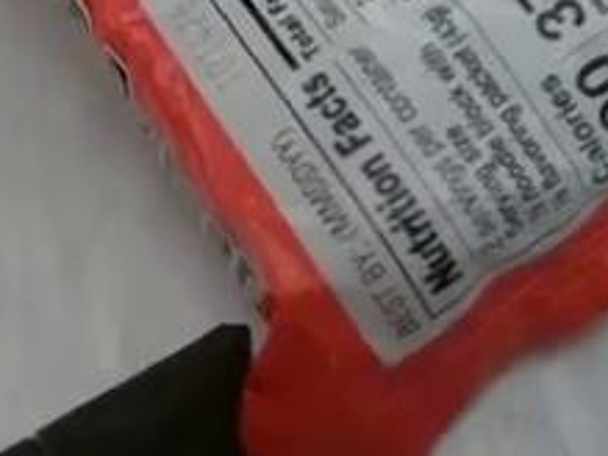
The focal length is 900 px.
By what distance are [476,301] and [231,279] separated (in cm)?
3.5

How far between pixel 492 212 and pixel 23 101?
71 millimetres

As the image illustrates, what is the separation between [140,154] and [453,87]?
49 millimetres

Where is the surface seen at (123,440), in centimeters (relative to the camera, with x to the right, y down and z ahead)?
(-1.4, 1.7, 7.6)

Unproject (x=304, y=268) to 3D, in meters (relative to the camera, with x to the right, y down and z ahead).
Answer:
(0.000, 0.004, 0.088)

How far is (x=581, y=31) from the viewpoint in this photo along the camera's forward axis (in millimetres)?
90

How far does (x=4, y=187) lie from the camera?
0.122 m

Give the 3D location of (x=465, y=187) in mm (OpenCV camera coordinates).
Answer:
(16, -4, 88)

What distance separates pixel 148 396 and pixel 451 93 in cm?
4.1

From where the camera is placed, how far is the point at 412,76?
3.58 inches

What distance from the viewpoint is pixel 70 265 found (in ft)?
0.383

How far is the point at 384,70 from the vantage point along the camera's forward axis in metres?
0.091

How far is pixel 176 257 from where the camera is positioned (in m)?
0.116

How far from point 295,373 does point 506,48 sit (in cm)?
3.9

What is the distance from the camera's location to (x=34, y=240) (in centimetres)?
11.9

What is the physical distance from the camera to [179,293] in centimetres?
11.4

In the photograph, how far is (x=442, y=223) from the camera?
0.288ft

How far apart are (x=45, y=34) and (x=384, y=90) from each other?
2.45 inches
